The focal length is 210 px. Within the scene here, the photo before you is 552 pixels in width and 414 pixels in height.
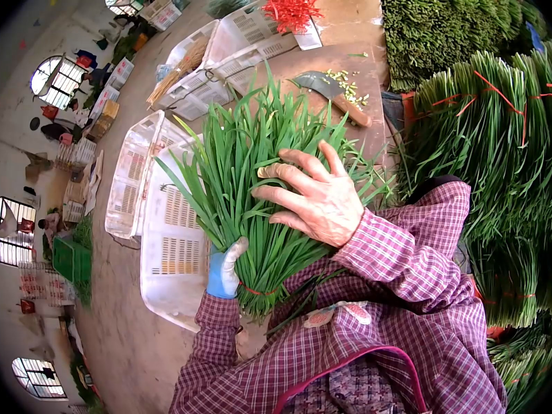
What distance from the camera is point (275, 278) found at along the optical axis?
36.9cm

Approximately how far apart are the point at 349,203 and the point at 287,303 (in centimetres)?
32.6

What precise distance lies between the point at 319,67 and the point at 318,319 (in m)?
0.623

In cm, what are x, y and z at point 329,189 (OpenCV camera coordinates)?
(6.1, -2.0, 23.5)

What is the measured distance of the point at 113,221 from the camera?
3.261ft

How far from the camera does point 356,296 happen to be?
0.407m

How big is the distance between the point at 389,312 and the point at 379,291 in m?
0.085

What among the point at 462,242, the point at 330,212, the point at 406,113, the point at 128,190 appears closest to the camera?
the point at 330,212

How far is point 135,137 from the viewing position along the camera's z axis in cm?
112.6

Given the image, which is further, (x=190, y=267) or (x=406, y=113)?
(x=190, y=267)

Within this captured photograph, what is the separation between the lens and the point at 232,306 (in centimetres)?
36.1

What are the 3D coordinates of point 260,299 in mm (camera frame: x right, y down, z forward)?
(-32, 185, 397)

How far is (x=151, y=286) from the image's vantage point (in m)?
0.730

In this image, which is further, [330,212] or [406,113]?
[406,113]

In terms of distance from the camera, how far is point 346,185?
0.243 m

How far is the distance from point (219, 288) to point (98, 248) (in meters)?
2.278

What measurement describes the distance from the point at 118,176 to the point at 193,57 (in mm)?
868

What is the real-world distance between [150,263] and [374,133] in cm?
92.0

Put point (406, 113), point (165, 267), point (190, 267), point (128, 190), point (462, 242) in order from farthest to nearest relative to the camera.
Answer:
point (128, 190) → point (190, 267) → point (165, 267) → point (406, 113) → point (462, 242)

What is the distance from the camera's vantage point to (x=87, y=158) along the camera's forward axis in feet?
7.304

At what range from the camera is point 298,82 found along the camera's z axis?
53.3cm

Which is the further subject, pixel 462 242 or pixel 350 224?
pixel 462 242

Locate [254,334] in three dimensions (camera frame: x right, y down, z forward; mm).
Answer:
(-98, 564, 813)
